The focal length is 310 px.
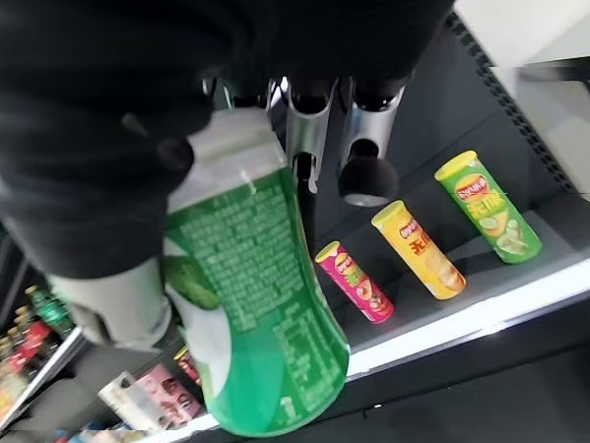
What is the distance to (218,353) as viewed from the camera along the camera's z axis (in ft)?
0.299

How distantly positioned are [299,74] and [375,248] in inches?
23.77

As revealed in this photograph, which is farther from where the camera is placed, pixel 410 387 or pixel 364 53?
pixel 410 387

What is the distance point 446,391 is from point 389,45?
0.764m

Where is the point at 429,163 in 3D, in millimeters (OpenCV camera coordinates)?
(240, -102, 580)

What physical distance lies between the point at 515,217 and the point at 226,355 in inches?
18.93

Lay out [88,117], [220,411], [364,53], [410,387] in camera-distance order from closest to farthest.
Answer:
[88,117] < [364,53] < [220,411] < [410,387]

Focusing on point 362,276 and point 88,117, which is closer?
point 88,117

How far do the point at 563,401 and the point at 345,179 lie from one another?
61.8 cm

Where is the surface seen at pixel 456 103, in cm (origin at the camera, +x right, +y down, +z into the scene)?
(26.6, -19.4, 54.6)

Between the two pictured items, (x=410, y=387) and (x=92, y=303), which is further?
(x=410, y=387)

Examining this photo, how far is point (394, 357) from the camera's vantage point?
44.9cm

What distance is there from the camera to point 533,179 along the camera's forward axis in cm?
55.0

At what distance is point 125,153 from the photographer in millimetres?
53

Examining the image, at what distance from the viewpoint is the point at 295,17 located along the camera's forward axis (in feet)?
0.205

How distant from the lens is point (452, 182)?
1.449ft

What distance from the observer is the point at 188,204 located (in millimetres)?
78

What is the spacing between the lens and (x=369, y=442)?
26.12 inches

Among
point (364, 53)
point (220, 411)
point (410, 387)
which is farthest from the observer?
point (410, 387)

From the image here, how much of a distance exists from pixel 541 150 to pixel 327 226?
376 mm

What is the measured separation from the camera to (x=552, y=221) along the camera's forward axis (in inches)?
19.17

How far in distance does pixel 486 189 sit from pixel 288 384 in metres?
0.437

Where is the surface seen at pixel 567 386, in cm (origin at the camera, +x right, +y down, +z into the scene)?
(43.8, 26.6, 51.0)
